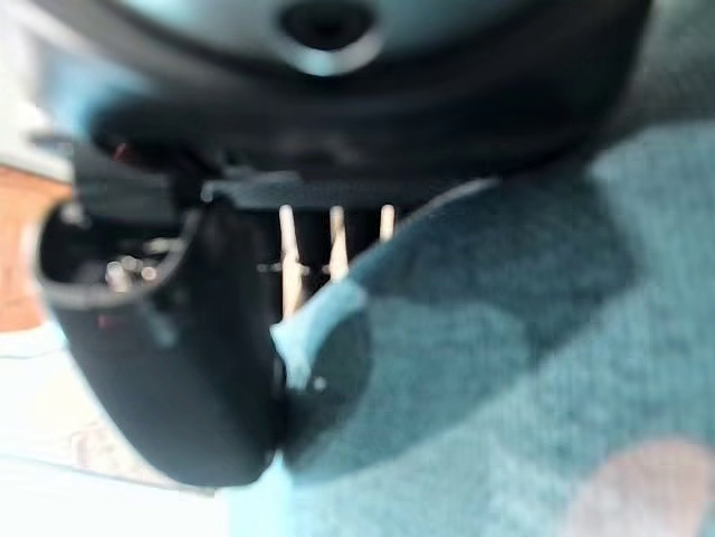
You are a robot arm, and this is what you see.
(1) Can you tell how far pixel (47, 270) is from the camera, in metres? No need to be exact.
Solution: 0.06
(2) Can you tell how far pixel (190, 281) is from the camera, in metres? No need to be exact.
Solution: 0.06
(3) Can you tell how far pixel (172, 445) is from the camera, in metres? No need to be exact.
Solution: 0.08
